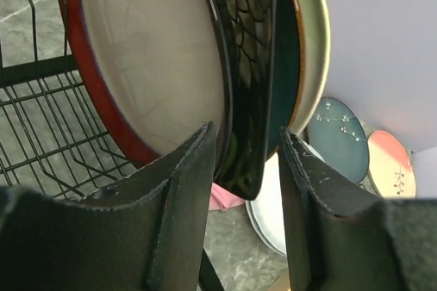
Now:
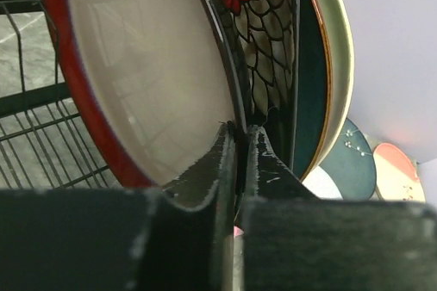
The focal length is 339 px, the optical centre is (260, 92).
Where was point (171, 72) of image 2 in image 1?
[170, 46]
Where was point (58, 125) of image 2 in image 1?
[66, 92]
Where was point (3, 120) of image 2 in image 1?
[17, 86]
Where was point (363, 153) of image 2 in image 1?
[358, 139]
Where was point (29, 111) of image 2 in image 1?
[41, 80]
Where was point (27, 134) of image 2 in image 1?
[37, 99]
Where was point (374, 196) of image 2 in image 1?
[365, 180]
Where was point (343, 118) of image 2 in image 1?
[320, 94]
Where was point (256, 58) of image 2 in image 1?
[242, 37]
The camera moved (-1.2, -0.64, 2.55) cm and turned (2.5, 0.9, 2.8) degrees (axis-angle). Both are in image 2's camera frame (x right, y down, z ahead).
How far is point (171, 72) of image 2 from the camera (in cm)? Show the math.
Match in image 1: (170, 46)
Lens distortion: small
Corrected for the turn = (170, 46) rotated by (-2.5, -0.9, -2.8) degrees = (163, 65)
Shift in x = 163 − 171 = -8 px, too small to triangulate
Depth ≈ 19.4 cm
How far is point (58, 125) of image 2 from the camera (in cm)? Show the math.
Match in image 1: (66, 92)
Lens distortion: small
Corrected for the turn = (66, 92) rotated by (-2.5, -0.9, -2.8) degrees = (59, 117)
Shift in y = 117 − 125 = -8 px, too small to triangulate
Depth ≈ 42.4 cm
